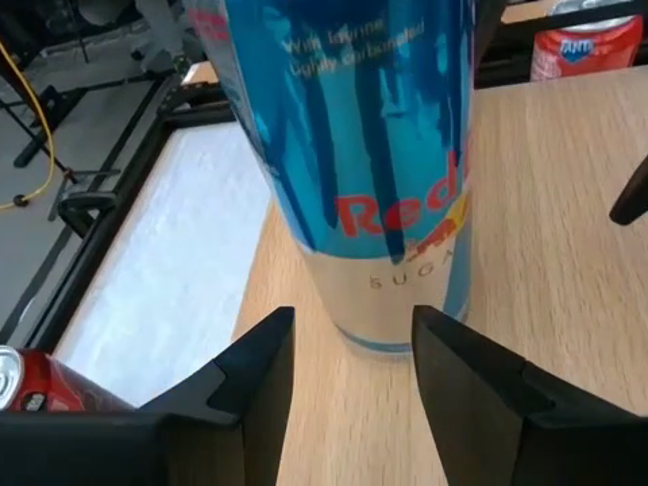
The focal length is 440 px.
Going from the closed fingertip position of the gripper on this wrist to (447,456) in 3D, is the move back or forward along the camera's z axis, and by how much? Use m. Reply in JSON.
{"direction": "back", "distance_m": 0.025}

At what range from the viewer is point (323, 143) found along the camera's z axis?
0.088m

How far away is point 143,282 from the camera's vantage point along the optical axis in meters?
0.419

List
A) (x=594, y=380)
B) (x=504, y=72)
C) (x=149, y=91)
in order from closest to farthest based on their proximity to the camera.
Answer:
(x=594, y=380) < (x=504, y=72) < (x=149, y=91)

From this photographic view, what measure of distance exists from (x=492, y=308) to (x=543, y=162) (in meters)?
0.079

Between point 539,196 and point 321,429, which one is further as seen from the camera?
point 539,196

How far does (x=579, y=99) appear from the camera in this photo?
0.704 feet

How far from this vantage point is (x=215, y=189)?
48.2 cm

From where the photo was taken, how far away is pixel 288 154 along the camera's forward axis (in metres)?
0.093

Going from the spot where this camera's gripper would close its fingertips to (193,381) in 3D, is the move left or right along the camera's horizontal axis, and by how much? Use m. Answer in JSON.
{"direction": "left", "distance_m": 0.027}

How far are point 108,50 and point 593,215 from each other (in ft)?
12.458

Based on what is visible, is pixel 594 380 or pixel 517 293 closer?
pixel 594 380

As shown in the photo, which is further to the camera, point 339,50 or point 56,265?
point 56,265

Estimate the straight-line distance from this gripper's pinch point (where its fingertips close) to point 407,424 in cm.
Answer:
5.0

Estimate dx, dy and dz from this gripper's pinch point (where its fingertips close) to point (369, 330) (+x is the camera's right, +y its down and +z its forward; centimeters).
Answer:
(0.7, 0.7, 2.8)

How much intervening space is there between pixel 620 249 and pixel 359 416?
0.109 metres

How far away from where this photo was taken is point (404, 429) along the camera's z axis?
13.6 cm

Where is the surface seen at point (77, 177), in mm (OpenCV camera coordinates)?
(-1274, -338, 2207)

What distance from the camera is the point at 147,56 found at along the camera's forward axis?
2.886 metres

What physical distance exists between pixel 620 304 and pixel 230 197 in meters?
0.385

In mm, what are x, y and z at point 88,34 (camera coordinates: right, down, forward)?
(-1841, -1629, 3339)

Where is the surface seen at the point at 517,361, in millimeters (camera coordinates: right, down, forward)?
(33, 20, 75)

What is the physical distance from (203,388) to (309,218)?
0.052 metres

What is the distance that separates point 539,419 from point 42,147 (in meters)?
3.020

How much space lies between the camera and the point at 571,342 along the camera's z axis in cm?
14.0

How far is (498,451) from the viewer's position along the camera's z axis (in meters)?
0.066

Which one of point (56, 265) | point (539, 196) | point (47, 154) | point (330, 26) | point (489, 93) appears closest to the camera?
point (330, 26)
